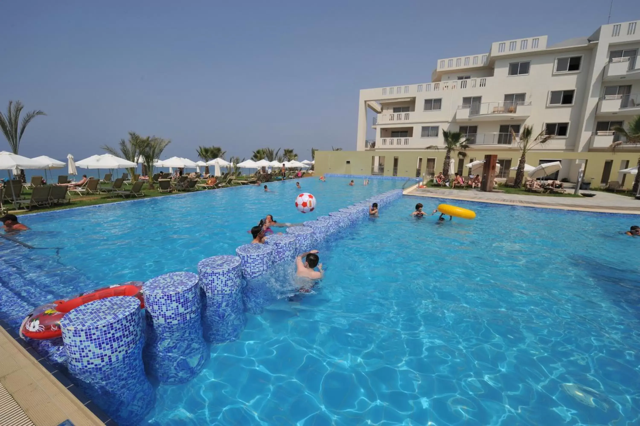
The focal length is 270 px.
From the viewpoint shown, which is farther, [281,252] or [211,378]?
[281,252]

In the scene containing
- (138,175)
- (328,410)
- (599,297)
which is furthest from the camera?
(138,175)

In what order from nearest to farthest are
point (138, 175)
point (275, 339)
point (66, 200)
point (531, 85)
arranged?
point (275, 339)
point (66, 200)
point (138, 175)
point (531, 85)

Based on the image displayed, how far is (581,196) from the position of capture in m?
16.5

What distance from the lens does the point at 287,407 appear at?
292 centimetres

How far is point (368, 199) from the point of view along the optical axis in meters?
13.9

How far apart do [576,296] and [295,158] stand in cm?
4524

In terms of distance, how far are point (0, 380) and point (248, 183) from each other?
2178 cm

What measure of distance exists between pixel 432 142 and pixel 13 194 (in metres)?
30.6

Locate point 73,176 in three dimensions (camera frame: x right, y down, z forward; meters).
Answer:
(-19.94, -2.94, 22.20)

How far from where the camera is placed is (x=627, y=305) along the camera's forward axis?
502 cm

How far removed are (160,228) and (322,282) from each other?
657cm

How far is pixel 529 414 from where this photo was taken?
2.87 m

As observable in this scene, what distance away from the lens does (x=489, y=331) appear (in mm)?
4211

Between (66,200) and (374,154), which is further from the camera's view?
(374,154)

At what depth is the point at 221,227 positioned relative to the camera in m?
9.77

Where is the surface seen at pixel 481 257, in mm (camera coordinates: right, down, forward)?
(4245, 1157, 7223)

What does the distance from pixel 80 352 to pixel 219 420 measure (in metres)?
1.45

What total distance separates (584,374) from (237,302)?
465 cm

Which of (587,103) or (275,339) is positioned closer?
(275,339)

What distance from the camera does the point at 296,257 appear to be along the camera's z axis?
5.92 m

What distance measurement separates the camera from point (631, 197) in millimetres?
16766

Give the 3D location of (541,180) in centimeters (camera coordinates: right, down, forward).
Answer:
(1758, -258, 2181)
